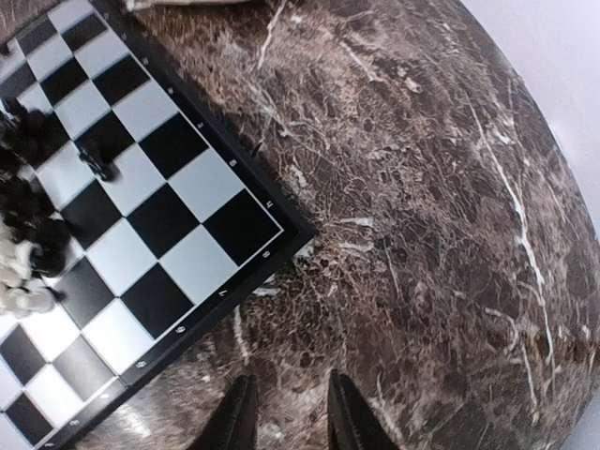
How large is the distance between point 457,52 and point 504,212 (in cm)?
16.2

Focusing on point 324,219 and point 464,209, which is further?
point 464,209

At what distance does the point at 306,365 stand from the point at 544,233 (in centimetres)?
26.0

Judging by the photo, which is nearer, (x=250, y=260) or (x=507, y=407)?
(x=250, y=260)

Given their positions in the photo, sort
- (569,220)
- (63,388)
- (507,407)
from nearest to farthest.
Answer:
1. (63,388)
2. (507,407)
3. (569,220)

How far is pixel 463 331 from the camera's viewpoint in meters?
0.21

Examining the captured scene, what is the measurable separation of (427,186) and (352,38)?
0.14 meters

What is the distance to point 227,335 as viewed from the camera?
181 mm

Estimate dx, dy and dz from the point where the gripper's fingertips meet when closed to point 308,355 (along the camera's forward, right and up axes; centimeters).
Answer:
(9.6, 1.1, -2.9)

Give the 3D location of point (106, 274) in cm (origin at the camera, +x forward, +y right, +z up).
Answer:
(15.6, -10.2, -2.7)

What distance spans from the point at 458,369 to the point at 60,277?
28.1 centimetres

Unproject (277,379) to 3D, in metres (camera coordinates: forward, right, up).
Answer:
(0.183, -0.009, -0.095)

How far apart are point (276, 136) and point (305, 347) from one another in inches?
5.36

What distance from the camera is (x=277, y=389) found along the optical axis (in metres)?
0.18

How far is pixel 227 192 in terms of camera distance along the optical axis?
0.580 feet

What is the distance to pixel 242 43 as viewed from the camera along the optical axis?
211 millimetres

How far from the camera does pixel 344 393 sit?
0.256 feet

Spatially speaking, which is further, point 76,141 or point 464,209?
point 464,209

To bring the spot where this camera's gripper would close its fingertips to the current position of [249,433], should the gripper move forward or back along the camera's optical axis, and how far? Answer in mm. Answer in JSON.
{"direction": "back", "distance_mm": 31}

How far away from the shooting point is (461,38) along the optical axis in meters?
0.26

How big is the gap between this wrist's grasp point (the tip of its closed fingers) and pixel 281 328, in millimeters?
96

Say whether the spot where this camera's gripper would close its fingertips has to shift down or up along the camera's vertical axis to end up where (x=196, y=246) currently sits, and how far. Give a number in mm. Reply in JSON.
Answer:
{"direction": "up", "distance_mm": 41}

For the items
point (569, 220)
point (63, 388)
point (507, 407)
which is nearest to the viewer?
point (63, 388)

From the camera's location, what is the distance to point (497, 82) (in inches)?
10.44

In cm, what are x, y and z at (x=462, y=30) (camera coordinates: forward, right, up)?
(26.8, 18.4, 20.9)

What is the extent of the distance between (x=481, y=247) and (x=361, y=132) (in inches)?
5.24

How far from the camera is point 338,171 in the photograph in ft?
0.69
